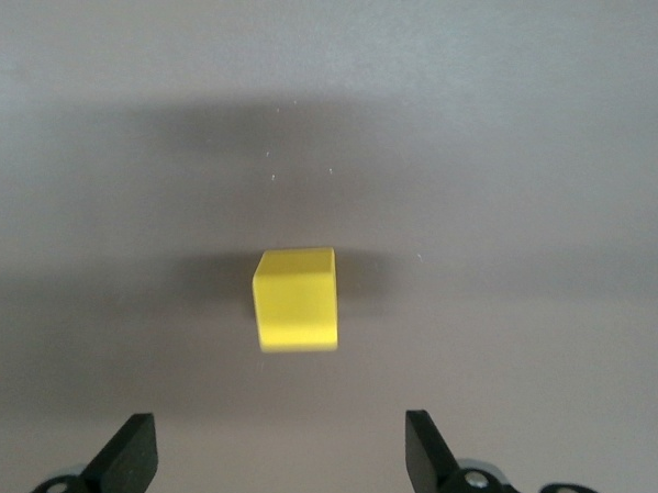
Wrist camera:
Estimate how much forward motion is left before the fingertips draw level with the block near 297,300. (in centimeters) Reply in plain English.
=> The approach depth from the fingertips to the block near 297,300 is about 11 cm.
